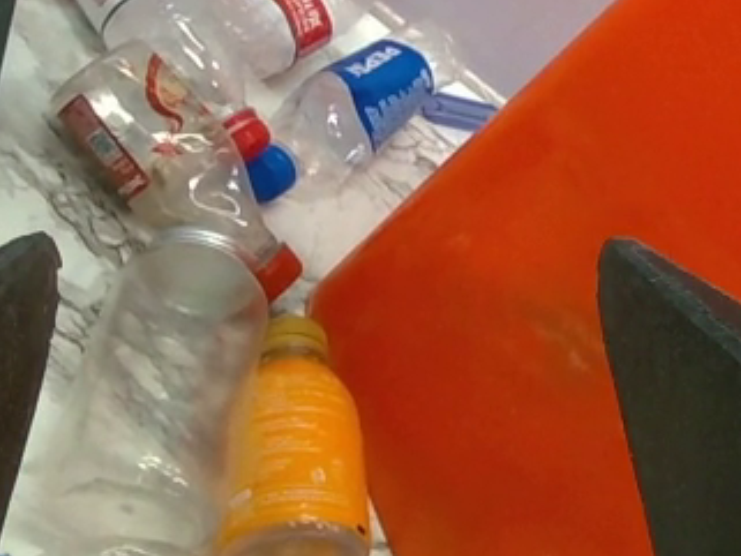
Say left or right: where is the gripper relative to the orange-tinted bottle in the picture? -> Right
Robot gripper question: is the orange label more than 0.5m from the fingertips in a straight line? (Y/N) -> N
